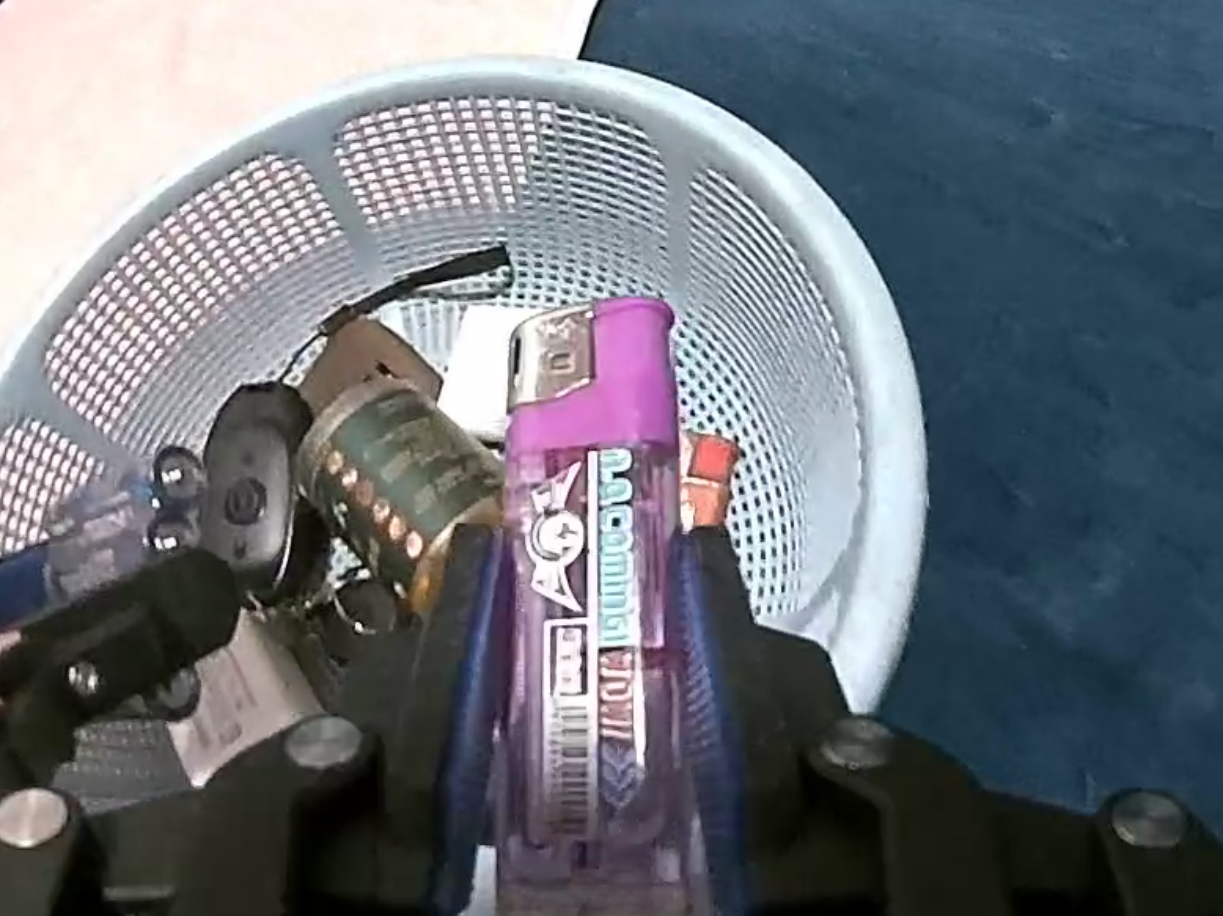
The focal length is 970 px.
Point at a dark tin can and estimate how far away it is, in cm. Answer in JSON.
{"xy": [396, 473], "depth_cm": 23.6}
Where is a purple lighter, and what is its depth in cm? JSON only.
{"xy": [596, 850], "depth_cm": 9.7}
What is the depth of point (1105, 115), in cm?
30.0
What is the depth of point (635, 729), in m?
0.102
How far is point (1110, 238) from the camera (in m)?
0.271
